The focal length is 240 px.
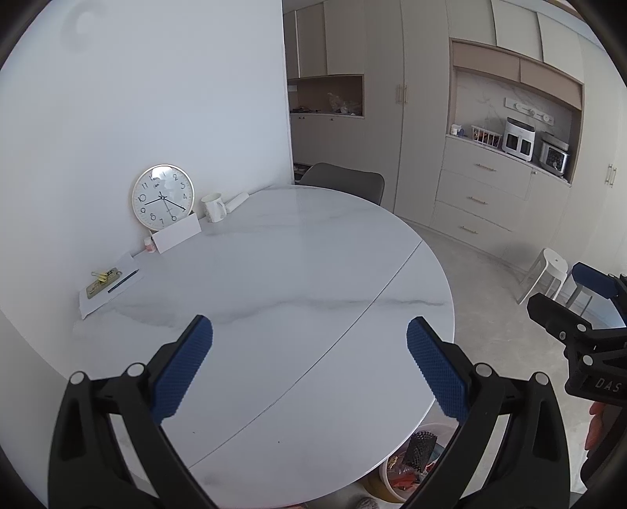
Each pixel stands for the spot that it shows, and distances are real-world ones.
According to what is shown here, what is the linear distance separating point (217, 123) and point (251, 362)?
91.0 centimetres

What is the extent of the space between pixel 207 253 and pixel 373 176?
77.8cm

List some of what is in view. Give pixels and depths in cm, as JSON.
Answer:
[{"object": "table", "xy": [313, 255], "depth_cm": 73.8}]

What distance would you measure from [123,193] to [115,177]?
7.1cm

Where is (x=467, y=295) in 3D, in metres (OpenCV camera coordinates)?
(1.164, 0.296, 1.490)

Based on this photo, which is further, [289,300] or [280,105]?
[280,105]

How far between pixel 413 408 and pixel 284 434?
24.3cm

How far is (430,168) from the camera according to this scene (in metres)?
1.832

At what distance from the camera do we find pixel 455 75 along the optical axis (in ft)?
4.371

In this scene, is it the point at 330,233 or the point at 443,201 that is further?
the point at 443,201

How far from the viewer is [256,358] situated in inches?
18.47

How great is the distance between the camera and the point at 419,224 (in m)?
2.198

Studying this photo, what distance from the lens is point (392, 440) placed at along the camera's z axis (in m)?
0.315

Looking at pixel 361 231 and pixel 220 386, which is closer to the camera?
pixel 220 386

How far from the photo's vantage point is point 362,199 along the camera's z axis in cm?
103.0

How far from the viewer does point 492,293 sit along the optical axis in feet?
4.797

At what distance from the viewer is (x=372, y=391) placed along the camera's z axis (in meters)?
0.399

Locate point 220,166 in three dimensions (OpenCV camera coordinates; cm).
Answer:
(-38.8, -38.8, 96.3)
